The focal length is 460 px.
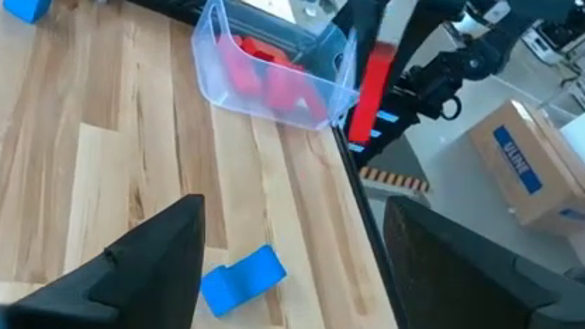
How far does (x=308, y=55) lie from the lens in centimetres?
63.2

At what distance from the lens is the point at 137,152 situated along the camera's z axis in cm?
39.2

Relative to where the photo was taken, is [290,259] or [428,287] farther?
[290,259]

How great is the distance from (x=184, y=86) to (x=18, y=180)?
209 millimetres

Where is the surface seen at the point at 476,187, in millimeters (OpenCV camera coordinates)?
(1165, 144, 2999)

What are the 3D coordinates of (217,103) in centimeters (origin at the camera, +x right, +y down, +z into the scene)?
(-8.3, -6.7, 49.1)

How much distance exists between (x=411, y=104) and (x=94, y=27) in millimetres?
520

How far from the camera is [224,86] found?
0.477m

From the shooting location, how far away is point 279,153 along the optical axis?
50.9 centimetres

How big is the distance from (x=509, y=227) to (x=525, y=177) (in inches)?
13.76

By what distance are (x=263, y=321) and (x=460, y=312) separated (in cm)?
31.3

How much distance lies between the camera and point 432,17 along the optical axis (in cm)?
32.1

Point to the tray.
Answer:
(281, 65)

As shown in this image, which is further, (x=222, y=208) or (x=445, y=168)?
(x=445, y=168)

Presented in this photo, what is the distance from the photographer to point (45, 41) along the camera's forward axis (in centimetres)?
40.3

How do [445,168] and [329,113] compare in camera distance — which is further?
[445,168]

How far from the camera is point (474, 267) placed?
0.076 m

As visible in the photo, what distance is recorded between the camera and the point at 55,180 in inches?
13.05
